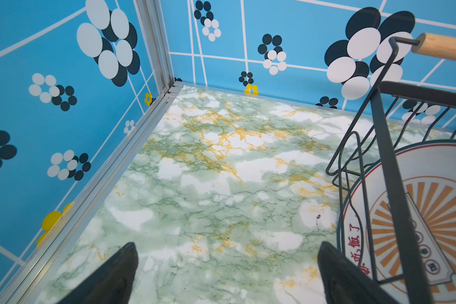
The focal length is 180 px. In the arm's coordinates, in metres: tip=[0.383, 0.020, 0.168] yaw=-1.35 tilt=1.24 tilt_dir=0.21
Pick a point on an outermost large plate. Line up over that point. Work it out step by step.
Outermost large plate: pixel (437, 220)
Spot straight below the gripper: (220, 299)
Offset right in the image ≈ 0.219 m
Offset up in the image ≈ 0.048 m
Image right, in the arm's axes = (cos(yaw), sin(yaw)) = (cos(-1.35), sin(-1.35)) = (0.219, -0.976)
Image up, in the arm's axes = (-sin(yaw), cos(yaw)) = (0.976, 0.219)
Move = offset right · image right + offset up · image up = 0.219 · (0.219, -0.976) + 0.048 · (0.976, 0.219) = (0.095, -0.203) m
Target = tip + move = (0.383, 0.020) + (0.095, -0.203) = (0.478, -0.183) m
Length of the move = √(0.095² + (-0.203)²) = 0.224 m
Lined up to begin with (within 0.02 m)? 0.224 ≥ 0.02, so no
